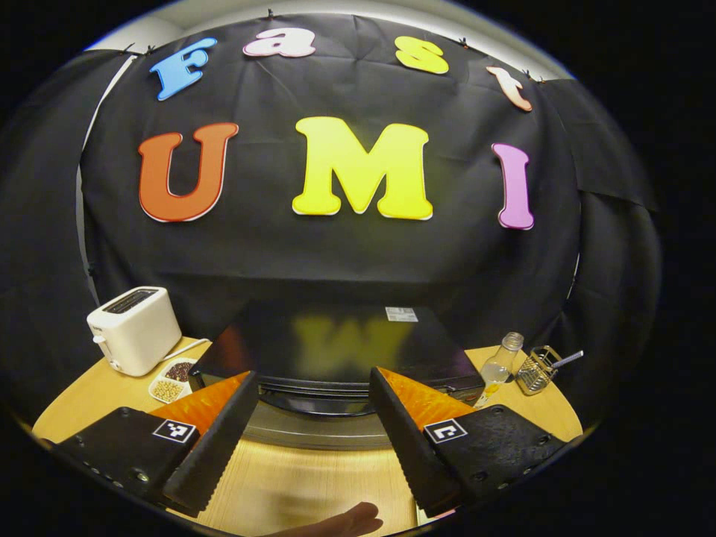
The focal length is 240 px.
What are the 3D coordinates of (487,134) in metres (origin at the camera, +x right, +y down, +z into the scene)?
(0.405, -0.440, 0.520)

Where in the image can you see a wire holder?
[535, 369]

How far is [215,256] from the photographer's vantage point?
19.63 inches

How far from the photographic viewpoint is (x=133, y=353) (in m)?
0.27

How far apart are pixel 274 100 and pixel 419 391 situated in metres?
0.69

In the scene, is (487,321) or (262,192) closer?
(262,192)

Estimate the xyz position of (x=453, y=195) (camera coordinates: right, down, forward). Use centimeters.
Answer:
(24.5, -20.5, 53.8)

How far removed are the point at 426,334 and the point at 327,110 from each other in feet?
1.94

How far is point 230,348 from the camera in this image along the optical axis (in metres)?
0.23

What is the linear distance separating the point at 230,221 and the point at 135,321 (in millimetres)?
336

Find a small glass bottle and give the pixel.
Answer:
[500, 364]

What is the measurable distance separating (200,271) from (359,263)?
1.301 ft

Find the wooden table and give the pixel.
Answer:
(306, 485)

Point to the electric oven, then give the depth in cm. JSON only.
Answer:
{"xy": [335, 350], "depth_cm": 25.6}

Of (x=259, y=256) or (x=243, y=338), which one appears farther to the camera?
(x=259, y=256)

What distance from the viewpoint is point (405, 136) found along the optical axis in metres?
0.51

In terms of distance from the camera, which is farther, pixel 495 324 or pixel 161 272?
pixel 495 324

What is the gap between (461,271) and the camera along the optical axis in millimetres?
582

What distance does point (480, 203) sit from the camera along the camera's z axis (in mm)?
546

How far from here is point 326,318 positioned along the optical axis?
13.35 inches

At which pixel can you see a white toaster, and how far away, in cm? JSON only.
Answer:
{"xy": [133, 330], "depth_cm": 28.4}

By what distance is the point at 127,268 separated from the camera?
447 millimetres
